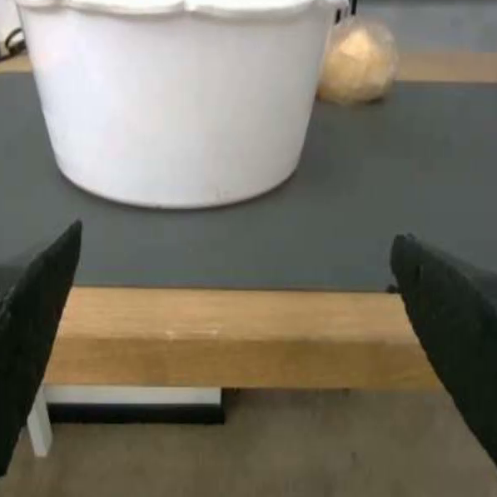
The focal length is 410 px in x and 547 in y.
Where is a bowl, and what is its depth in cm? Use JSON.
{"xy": [176, 87], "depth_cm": 22.3}
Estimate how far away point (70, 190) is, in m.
0.287
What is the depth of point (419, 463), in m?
1.038
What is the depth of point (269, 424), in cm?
111.8
